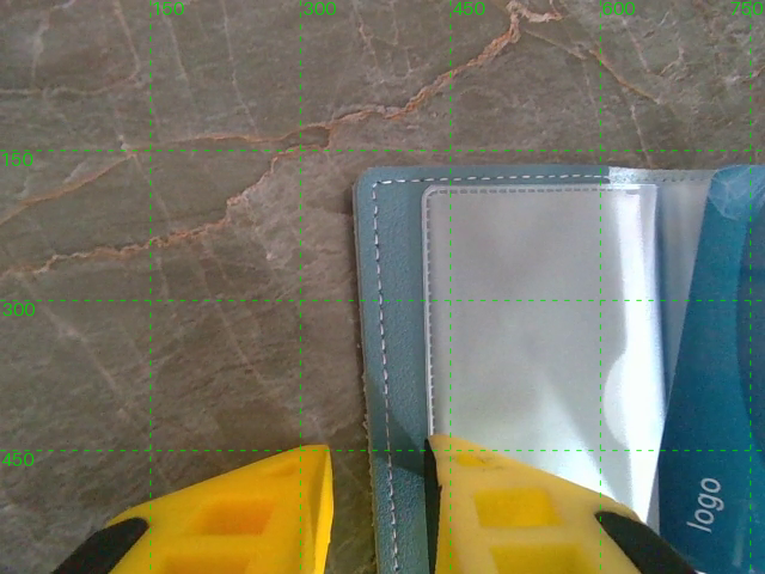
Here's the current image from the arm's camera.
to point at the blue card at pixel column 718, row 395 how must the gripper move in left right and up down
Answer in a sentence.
Correction is 7.3 cm right and 0.7 cm up.

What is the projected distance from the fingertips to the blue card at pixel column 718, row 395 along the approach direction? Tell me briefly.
Approx. 1.3 cm.

